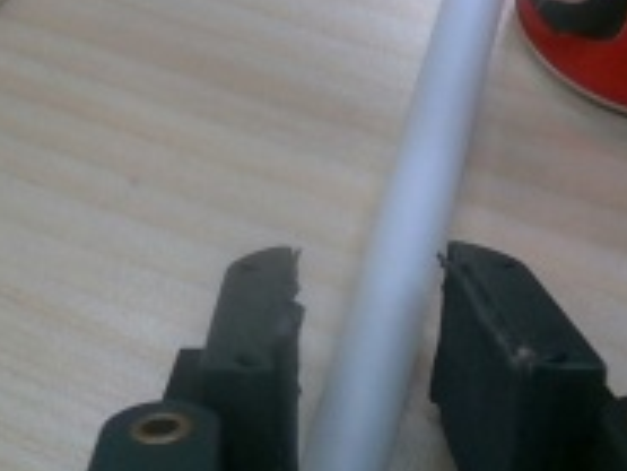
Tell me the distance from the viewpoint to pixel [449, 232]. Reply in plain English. The depth is 131 millimetres.
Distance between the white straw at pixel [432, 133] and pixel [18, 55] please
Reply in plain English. Just about 86 millimetres.
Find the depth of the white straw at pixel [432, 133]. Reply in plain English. 137 millimetres, roughly.
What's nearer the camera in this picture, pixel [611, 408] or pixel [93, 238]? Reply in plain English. Pretty sure it's pixel [611, 408].
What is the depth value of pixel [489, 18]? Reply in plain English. It's roughly 155 millimetres from the lens.
